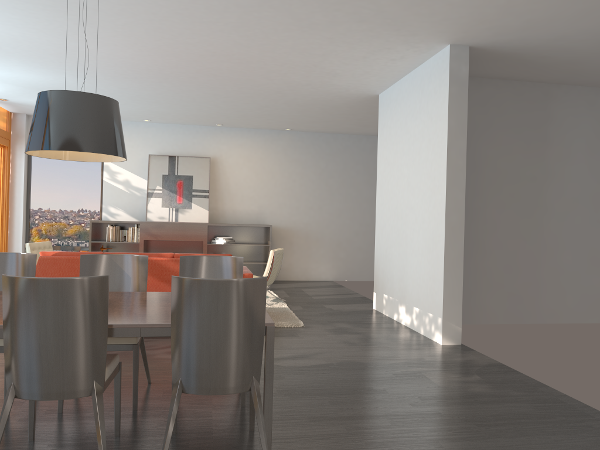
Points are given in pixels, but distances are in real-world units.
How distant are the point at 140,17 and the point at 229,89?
2.72m

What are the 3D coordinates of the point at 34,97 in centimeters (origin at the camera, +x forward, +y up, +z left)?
(846, 200, 433)

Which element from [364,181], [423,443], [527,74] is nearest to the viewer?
[423,443]

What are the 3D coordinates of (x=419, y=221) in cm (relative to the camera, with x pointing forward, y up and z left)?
(609, -1, -140)

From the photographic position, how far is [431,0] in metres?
4.39

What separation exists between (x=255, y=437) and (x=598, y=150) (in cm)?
619

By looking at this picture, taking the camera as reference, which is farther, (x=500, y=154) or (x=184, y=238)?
(x=184, y=238)

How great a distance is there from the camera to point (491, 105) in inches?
262

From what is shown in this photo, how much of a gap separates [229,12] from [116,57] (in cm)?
212

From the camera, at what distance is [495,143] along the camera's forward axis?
6.67m

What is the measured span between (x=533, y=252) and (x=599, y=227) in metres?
1.03

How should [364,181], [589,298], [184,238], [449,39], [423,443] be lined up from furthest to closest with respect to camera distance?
[364,181] → [184,238] → [589,298] → [449,39] → [423,443]

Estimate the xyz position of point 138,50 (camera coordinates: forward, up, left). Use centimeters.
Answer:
(593, 194, 184)

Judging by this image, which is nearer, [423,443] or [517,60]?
[423,443]

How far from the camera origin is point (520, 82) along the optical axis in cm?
673

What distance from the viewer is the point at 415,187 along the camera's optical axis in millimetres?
6214

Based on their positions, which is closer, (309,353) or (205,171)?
(309,353)

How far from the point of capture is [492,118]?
6.66m

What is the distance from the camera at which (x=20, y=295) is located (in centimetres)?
234

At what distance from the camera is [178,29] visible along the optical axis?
206 inches

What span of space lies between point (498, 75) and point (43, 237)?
8.61 m

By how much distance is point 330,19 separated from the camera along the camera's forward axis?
15.9 feet

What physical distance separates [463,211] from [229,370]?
144 inches
